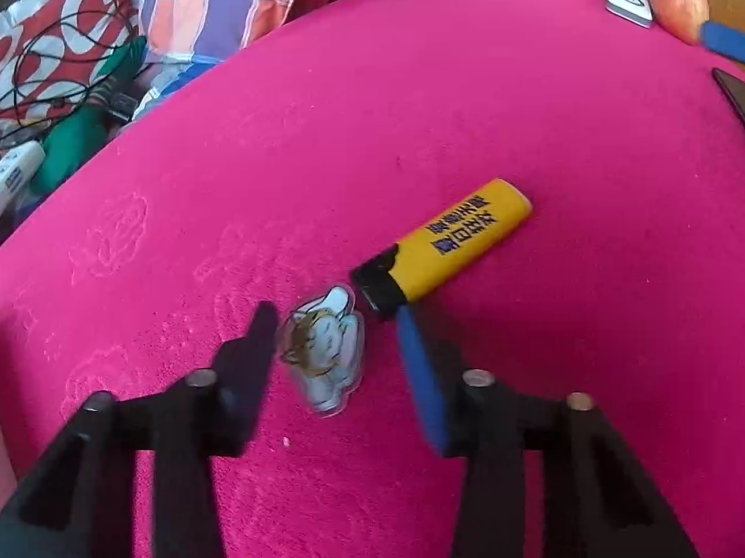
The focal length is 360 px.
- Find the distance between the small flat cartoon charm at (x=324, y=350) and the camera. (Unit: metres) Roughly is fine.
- 0.11 metres
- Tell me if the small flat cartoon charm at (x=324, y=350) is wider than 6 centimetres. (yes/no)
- no
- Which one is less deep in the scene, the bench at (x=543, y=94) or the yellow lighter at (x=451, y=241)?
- the yellow lighter
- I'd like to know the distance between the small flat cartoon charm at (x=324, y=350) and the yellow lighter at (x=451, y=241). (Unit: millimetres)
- 60 millimetres
